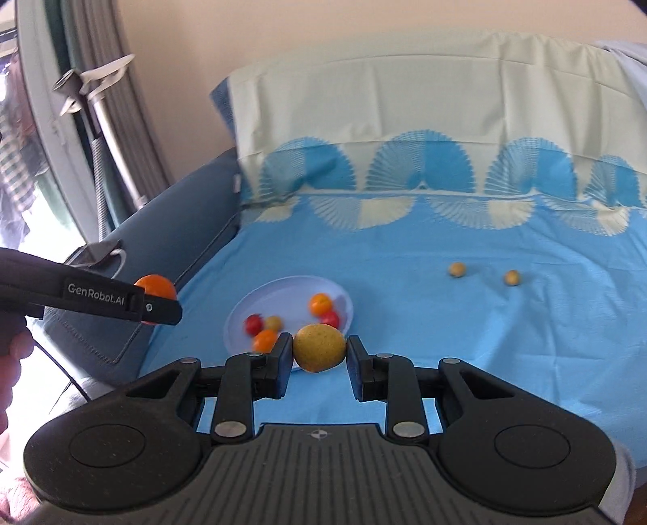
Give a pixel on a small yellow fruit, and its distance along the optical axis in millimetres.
x=320, y=347, 124 millimeters
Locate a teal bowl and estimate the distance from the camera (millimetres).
I don't see any teal bowl in this image.
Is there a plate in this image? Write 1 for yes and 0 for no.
1
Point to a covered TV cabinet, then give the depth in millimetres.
There isn't a covered TV cabinet in this view.
